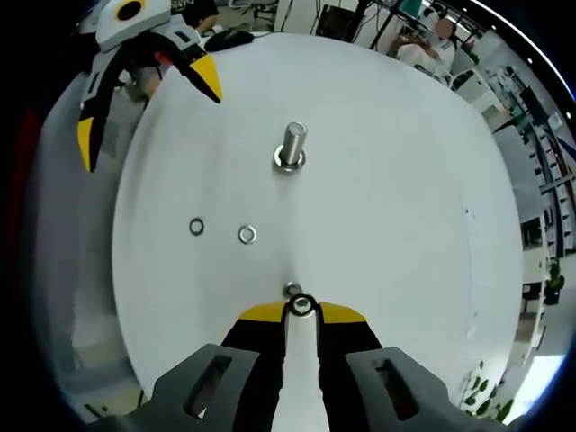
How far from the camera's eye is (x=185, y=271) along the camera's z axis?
0.174 m

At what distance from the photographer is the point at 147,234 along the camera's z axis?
0.173 m

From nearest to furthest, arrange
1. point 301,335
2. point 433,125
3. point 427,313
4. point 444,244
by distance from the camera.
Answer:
1. point 301,335
2. point 427,313
3. point 444,244
4. point 433,125

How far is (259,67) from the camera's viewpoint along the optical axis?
9.93 inches

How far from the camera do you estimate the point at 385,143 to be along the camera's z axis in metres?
0.252

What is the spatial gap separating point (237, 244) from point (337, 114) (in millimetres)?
227

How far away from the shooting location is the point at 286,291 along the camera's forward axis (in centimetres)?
18.6

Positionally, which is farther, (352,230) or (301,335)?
(352,230)

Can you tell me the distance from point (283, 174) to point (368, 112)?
0.620 feet

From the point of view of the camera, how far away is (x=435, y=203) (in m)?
0.245

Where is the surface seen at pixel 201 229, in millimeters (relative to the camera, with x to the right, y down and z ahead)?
(-99, 9, 186)

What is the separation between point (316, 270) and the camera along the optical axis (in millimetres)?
196

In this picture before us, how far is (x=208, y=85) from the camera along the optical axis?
118 millimetres

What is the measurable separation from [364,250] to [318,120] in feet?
0.602

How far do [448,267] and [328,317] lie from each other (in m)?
0.270

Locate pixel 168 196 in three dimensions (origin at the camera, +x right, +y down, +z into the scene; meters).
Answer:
(-0.146, -0.028, 0.187)

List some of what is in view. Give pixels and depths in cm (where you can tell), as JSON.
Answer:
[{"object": "seated person", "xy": [441, 31]}, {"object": "small washer", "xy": [303, 307], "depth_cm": 12.6}]

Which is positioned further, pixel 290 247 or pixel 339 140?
pixel 339 140
